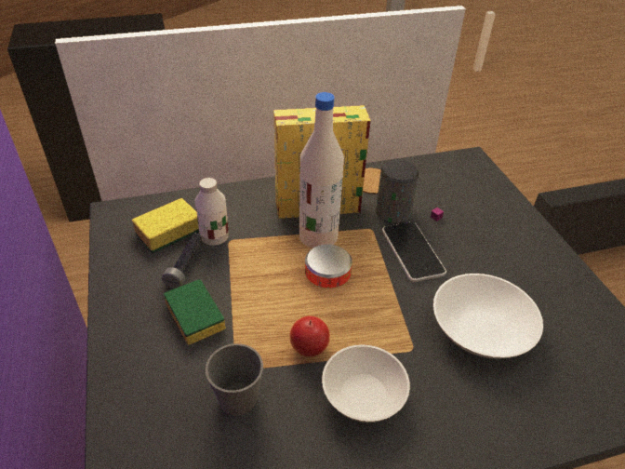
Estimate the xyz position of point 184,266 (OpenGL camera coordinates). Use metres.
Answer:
(-0.229, -0.057, -0.984)

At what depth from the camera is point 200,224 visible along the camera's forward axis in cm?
103.2

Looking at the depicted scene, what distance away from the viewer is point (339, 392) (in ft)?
2.692

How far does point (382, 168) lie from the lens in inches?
42.11

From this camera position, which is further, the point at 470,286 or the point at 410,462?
the point at 470,286

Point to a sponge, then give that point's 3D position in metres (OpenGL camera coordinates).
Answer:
(166, 225), at (-0.275, 0.017, -1.036)

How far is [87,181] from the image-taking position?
230.7 centimetres

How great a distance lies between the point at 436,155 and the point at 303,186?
462 millimetres

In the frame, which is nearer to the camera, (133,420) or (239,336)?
(133,420)

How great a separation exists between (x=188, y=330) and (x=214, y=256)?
0.199 m

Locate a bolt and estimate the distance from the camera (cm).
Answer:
(181,263), 97.9 cm

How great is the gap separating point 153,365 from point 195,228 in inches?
12.08

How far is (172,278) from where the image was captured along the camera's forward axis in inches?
37.42

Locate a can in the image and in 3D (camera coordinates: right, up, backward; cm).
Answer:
[396,191], at (16.2, 8.3, -105.7)

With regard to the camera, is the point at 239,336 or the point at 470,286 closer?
the point at 239,336

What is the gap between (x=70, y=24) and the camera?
6.706 ft

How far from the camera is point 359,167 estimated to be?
1.060 metres

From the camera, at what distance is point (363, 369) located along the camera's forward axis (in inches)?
33.39

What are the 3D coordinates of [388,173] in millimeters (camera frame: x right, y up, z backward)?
(146, 117, -1057)

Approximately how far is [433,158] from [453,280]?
0.434 meters
